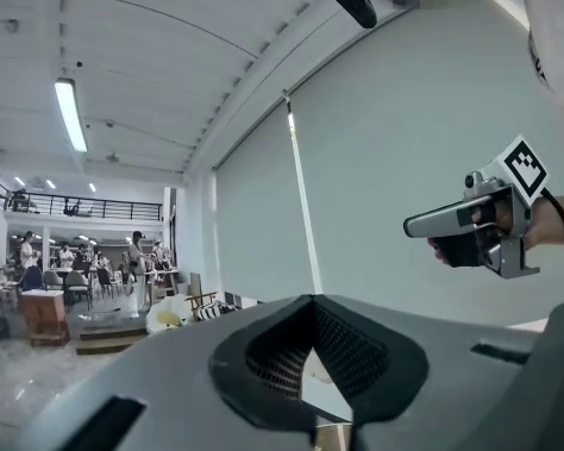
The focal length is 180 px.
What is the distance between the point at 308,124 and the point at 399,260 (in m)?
1.15

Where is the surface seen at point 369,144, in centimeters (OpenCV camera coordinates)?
(50.3, -47.1, 89.9)

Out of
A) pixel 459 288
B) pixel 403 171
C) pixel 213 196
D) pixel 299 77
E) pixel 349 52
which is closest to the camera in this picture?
pixel 459 288

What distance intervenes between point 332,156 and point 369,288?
0.86 meters

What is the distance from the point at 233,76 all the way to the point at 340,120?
1.28 m

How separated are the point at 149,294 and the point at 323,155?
4.20 metres

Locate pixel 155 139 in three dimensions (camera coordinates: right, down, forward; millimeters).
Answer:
(-1912, -1205, 2243)

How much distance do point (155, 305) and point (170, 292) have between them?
2.546ft

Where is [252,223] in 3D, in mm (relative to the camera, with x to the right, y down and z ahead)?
(-299, -23, 1847)

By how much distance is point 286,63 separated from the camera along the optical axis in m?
1.18

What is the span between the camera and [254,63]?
4.340 feet

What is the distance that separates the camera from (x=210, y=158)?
100.63 inches

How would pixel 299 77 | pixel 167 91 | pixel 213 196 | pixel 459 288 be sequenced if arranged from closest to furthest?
pixel 459 288 → pixel 299 77 → pixel 167 91 → pixel 213 196

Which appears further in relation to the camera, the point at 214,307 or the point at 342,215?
the point at 214,307

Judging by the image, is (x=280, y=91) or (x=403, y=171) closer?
(x=403, y=171)

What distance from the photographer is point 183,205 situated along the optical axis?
11.776 feet

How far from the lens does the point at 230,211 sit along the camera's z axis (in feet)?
7.49

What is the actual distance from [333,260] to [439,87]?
1189 mm

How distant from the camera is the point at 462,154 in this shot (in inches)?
21.00

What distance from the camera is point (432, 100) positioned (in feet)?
1.95

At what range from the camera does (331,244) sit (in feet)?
3.70

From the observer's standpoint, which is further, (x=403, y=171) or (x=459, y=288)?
(x=403, y=171)

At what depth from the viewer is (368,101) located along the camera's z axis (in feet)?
2.87
